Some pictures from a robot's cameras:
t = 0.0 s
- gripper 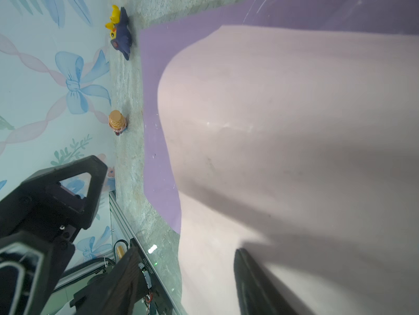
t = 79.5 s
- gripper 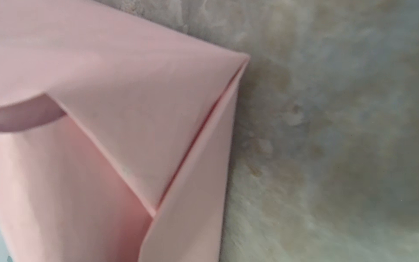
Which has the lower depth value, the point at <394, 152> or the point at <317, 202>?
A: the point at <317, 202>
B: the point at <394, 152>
B
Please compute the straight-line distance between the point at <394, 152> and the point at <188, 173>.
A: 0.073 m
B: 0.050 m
B
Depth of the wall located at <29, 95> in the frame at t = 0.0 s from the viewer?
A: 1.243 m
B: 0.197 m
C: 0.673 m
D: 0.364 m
D
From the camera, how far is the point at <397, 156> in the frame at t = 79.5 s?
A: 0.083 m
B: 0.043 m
A
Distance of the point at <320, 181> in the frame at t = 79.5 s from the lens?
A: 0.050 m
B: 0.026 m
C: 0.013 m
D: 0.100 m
D
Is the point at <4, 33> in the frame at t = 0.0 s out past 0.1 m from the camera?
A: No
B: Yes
B
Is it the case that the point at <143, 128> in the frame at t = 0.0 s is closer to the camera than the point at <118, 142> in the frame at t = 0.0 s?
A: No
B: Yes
B
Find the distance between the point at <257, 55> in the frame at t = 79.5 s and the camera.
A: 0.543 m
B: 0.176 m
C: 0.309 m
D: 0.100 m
D
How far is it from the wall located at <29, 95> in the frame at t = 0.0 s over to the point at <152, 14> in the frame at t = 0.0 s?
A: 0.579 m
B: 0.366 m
B
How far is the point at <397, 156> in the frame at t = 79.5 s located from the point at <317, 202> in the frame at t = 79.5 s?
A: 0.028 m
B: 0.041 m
A
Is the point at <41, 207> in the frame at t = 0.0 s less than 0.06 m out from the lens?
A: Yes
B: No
B
